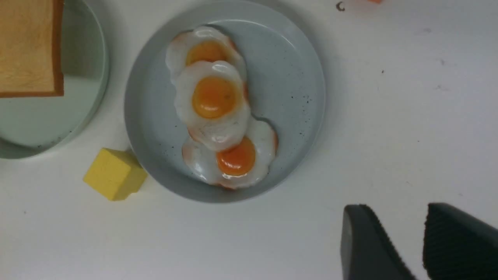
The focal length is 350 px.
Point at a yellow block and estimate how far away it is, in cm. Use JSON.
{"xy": [116, 175], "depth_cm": 30.8}
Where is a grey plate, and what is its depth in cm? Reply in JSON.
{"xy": [286, 82], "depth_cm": 32.1}
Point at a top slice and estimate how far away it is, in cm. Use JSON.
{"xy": [32, 78], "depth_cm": 32.8}
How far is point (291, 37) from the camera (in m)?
0.320
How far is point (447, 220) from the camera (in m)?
0.108
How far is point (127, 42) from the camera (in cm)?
36.2
